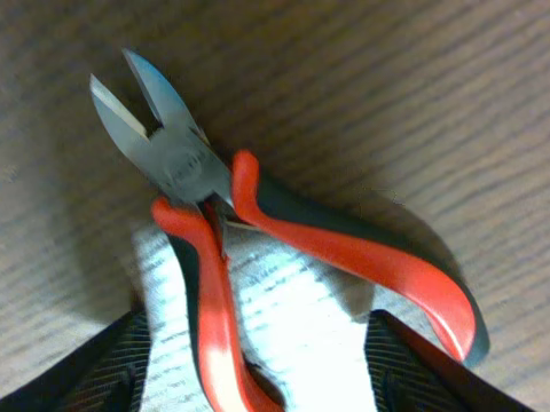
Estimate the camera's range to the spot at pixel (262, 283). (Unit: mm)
94
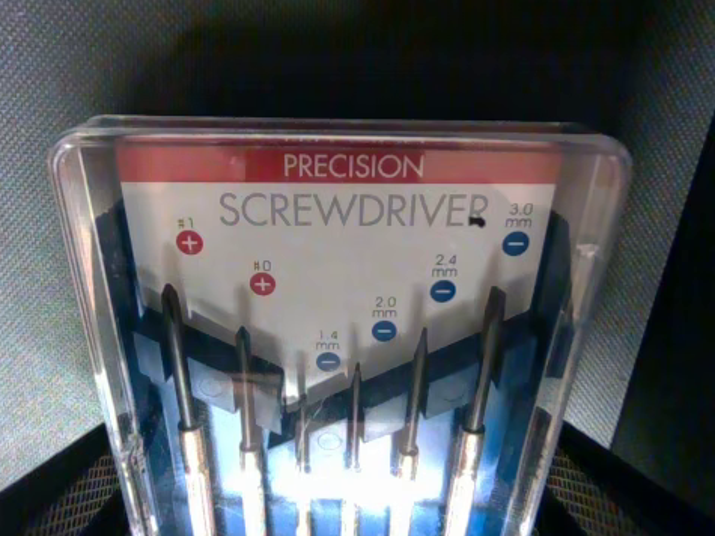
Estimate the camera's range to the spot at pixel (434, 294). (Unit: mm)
79
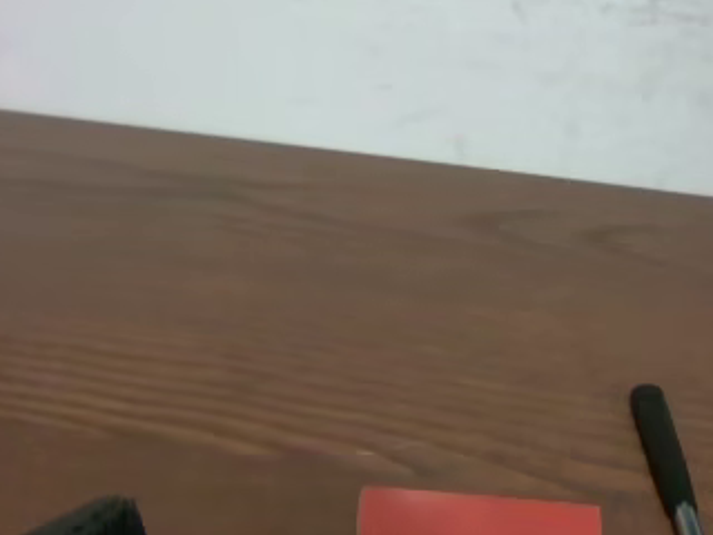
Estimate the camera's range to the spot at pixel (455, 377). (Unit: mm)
379
